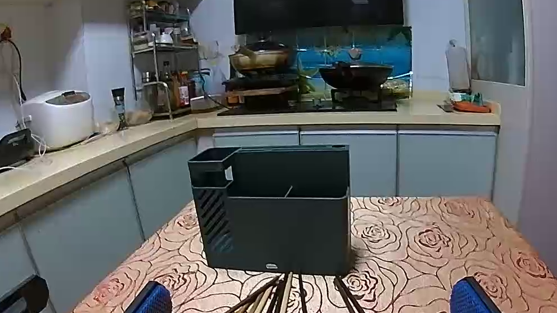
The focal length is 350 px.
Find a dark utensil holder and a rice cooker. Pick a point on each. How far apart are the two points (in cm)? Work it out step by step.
Dark utensil holder: pixel (272, 208), depth ≈ 43.7 cm
Rice cooker: pixel (62, 119), depth ≈ 97.2 cm
Gap across the image ≈ 86.8 cm
Depth gap = 97.2 - 43.7 = 53.5 cm
Straight-line distance = sqrt(gap across the image^2 + depth gap^2) = sqrt(86.8^2 + 53.5^2) = 102.0 cm
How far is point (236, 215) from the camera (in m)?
0.450
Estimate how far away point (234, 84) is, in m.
1.428
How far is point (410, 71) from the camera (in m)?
1.642
